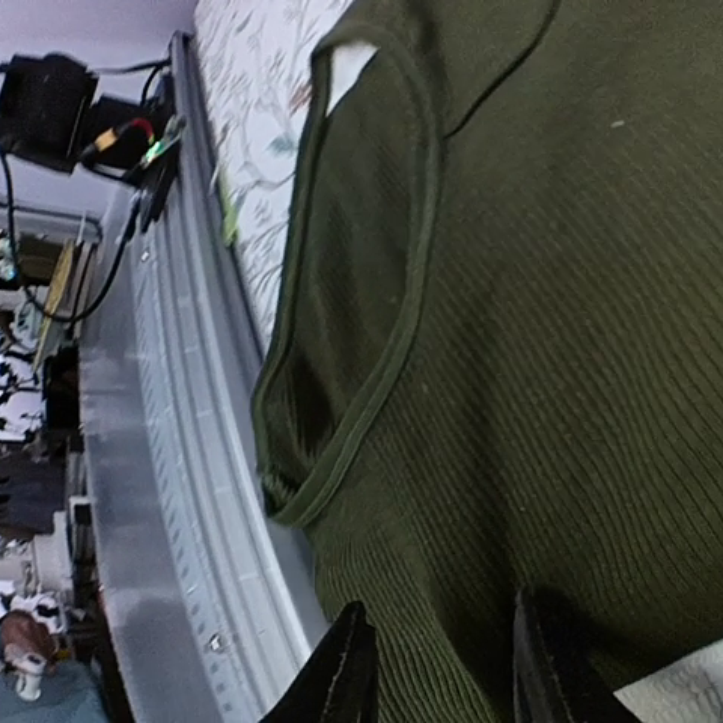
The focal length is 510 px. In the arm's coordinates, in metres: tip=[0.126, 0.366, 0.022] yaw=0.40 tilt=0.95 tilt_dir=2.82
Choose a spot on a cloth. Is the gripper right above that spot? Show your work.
Cloth: at (594, 353)
Going straight down, the gripper lands at: (472, 610)
Offset right in the image ~ 0.028 m
Offset up in the image ~ 0.051 m
Image right, in the arm's axes = (cos(yaw), sin(yaw)) = (cos(0.40), sin(0.40)) = (0.921, 0.389)
Image up, in the arm's axes = (-sin(yaw), cos(yaw)) = (-0.389, 0.921)
Move = offset right * image right + offset up * image up = 0.028 * (0.921, 0.389) + 0.051 * (-0.389, 0.921) = (0.006, 0.058) m
New position = tip + move = (0.126, 0.366) + (0.006, 0.058) = (0.132, 0.424) m
Distance to move = sqrt(0.006**2 + 0.058**2) = 0.058 m
Lined up (within 0.02 m)? 0.058 >= 0.02, so no
